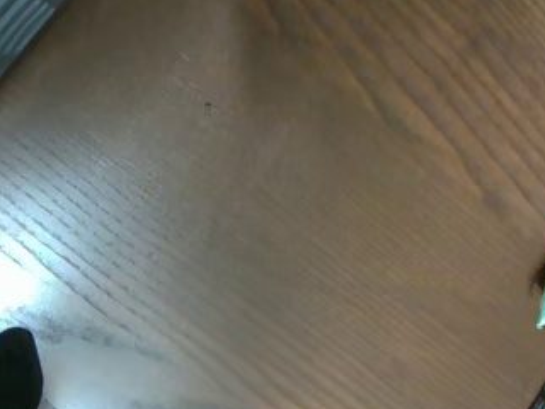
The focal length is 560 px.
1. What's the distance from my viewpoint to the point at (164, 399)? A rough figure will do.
13 in
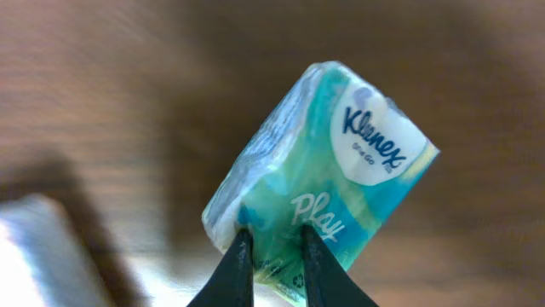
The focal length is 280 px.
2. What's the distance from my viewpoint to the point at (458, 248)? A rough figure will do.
5 in
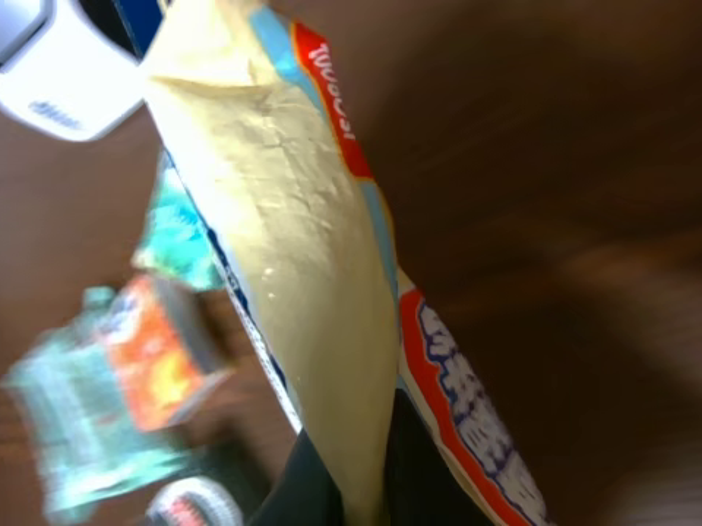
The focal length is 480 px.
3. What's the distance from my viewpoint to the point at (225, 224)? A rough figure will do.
3 in
